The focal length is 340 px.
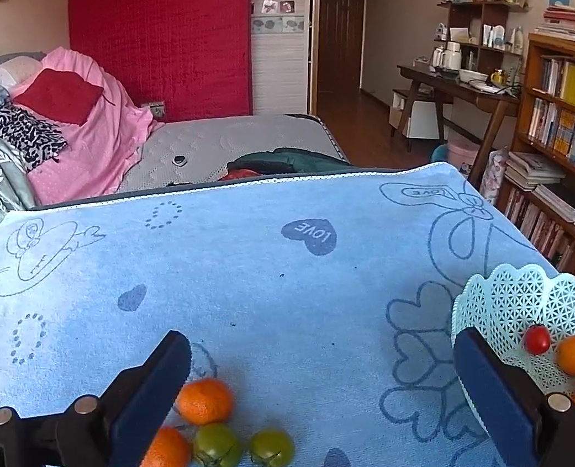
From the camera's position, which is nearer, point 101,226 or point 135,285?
point 135,285

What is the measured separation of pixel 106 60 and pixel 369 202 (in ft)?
10.393

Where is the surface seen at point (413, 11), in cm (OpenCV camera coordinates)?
(130.4, -244.3, 294.4)

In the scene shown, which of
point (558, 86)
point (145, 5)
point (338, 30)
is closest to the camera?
point (558, 86)

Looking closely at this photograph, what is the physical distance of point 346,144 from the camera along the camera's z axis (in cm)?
288.0

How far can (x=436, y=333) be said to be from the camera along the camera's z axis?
10.78 inches

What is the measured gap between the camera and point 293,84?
316.7 cm

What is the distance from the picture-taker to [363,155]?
8.704 ft

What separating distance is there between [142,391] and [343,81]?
568.7 centimetres

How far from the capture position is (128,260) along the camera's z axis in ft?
1.213

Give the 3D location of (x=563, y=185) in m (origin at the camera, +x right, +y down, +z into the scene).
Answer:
(1.413, -0.259, 1.317)

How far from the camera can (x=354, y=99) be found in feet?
15.112

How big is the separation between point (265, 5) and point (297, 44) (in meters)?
0.521

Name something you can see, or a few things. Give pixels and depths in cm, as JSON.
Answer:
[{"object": "blue towel", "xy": [270, 270], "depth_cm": 35.6}]

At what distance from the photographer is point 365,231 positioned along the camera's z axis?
15.97 inches

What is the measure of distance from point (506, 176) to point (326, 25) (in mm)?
4327

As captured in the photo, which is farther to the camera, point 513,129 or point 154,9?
point 154,9

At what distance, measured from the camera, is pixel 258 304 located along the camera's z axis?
317mm
